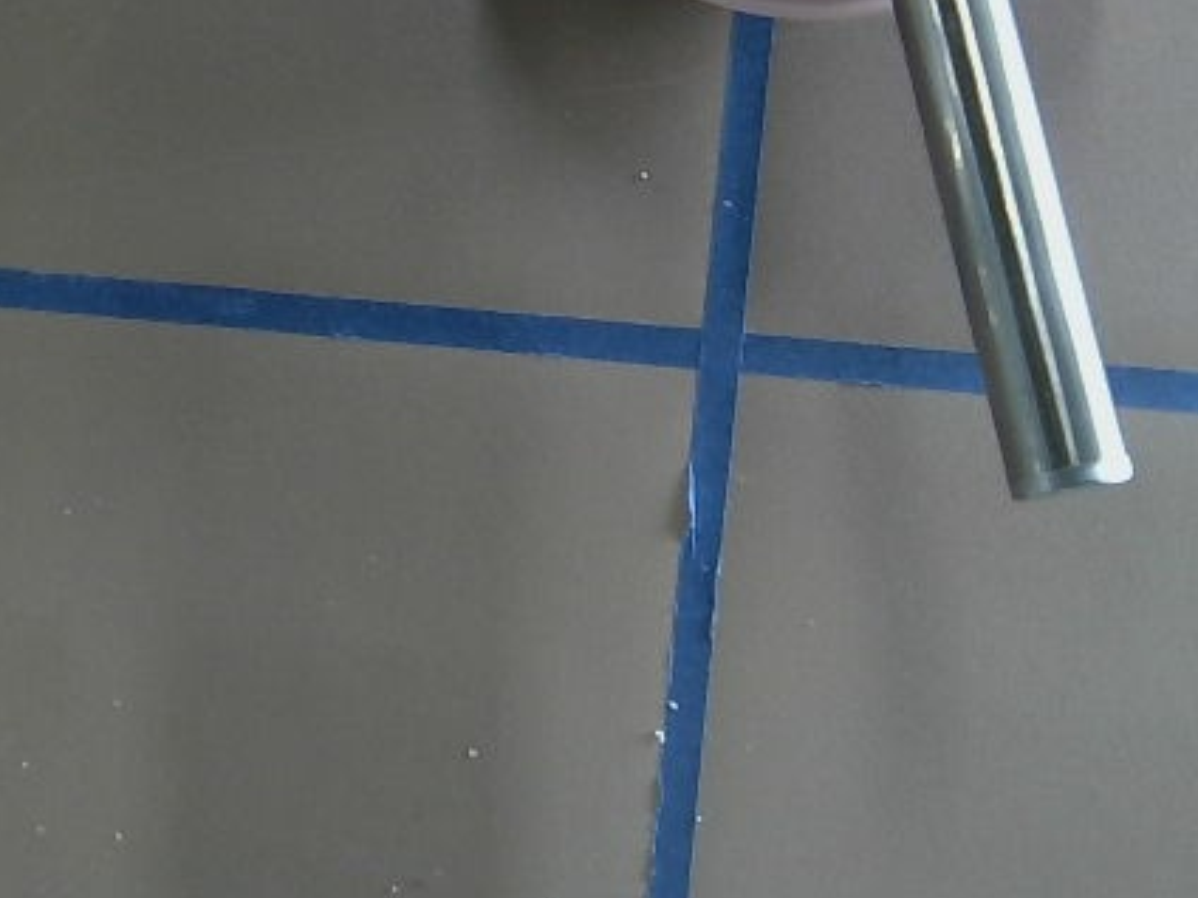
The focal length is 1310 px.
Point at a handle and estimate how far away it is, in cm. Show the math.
Location: (984, 131)
Edges: (948, 228), (1058, 201)
Span in pixels = sqrt((1058 - 948)^2 + (228 - 201)^2) = 113 px
Actual span ≈ 1.8 cm
Depth = focal length * actual span / span in pixels = 1310 * 1.8 / 113 = 20.9 cm
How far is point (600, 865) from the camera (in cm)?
32.2
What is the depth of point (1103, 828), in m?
0.318
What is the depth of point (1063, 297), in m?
0.208
